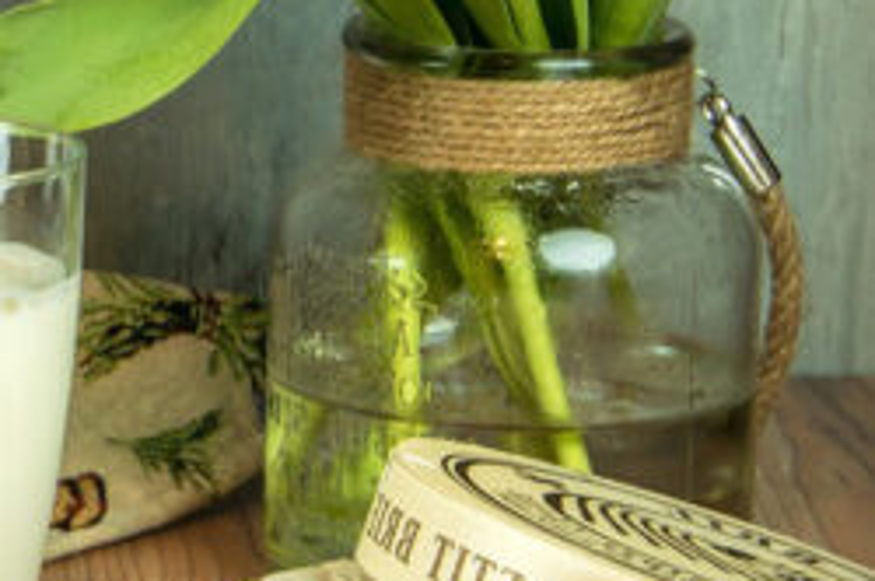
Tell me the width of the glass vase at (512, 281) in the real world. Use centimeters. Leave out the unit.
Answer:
12.1
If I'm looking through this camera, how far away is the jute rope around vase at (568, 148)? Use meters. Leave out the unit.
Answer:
0.921
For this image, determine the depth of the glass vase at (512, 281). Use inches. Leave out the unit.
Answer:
36.6
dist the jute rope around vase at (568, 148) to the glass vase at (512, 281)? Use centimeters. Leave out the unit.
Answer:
3.4
